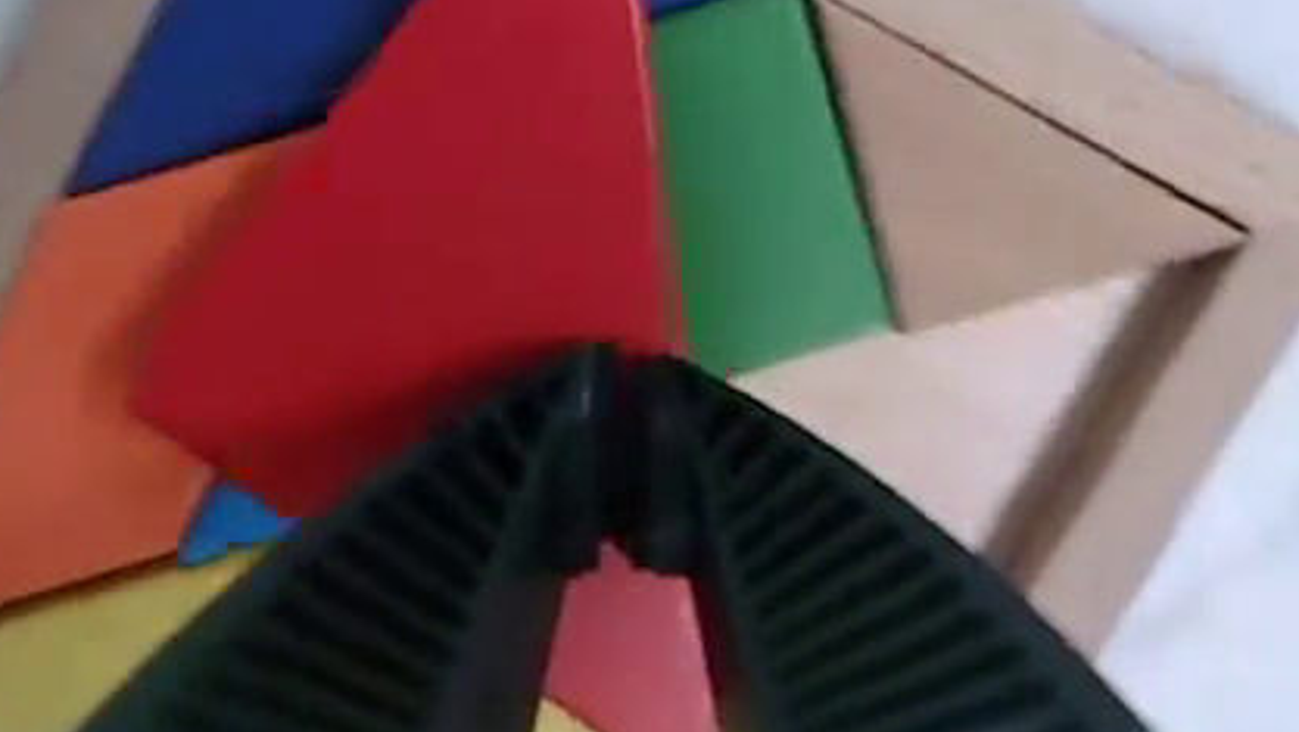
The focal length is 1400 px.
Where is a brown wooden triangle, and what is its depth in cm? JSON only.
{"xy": [998, 210], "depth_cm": 13.6}
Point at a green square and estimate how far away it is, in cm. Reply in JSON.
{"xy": [777, 247], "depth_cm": 13.4}
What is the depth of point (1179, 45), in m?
0.143
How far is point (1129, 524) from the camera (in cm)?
14.2
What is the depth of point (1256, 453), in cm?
14.8
